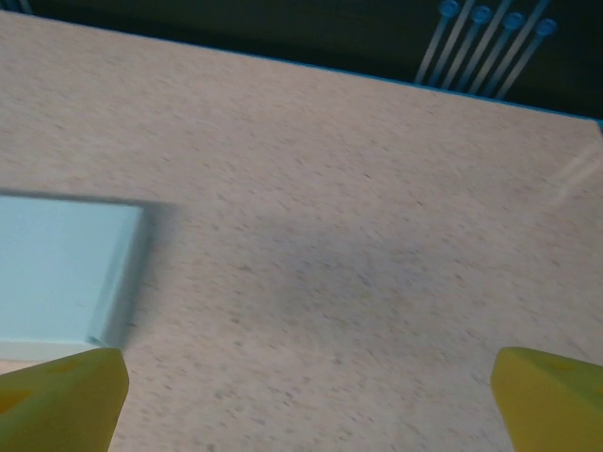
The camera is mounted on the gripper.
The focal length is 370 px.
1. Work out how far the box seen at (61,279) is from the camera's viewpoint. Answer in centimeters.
24.0
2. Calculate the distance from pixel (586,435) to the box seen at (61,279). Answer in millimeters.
272
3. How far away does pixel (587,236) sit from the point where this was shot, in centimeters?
36.6
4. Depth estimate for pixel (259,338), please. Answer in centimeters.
27.5
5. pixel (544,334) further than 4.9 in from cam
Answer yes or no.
yes
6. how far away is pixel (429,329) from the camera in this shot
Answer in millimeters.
295
